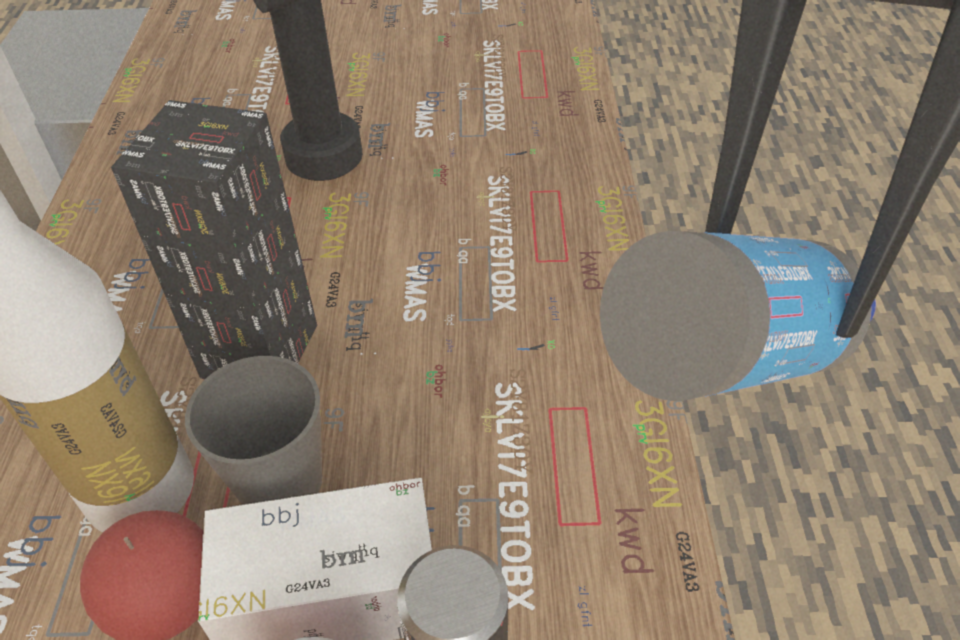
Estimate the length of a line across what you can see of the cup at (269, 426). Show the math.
Actual span: about 8.0 cm
Opposite edges: (190, 439), (320, 419)
Span in the image = sqrt((320 - 190)^2 + (439 - 419)^2) = 132 px
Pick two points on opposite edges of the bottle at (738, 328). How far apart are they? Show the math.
Actual span: about 5.4 cm
Opposite edges: (738, 235), (738, 388)
Span in the image = 388 - 235 = 153 px
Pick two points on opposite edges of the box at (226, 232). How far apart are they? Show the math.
Actual span: about 10.1 cm
Opposite edges: (147, 252), (291, 217)
Span in the image = sqrt((291 - 147)^2 + (252 - 217)^2) = 148 px
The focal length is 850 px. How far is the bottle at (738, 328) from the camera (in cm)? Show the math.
Distance = focal length * actual span / span in the image = 850 * 5.4 / 153 = 30.0 cm
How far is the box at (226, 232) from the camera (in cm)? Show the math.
Distance = focal length * actual span / span in the image = 850 * 10.1 / 148 = 58.0 cm
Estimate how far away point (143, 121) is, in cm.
90.3
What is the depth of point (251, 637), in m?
0.48
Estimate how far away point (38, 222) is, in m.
1.88
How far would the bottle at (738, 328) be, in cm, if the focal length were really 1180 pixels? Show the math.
Distance = focal length * actual span / span in the image = 1180 * 5.4 / 153 = 41.6 cm
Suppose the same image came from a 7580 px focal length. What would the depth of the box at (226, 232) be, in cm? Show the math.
Distance = focal length * actual span / span in the image = 7580 * 10.1 / 148 = 517.3 cm
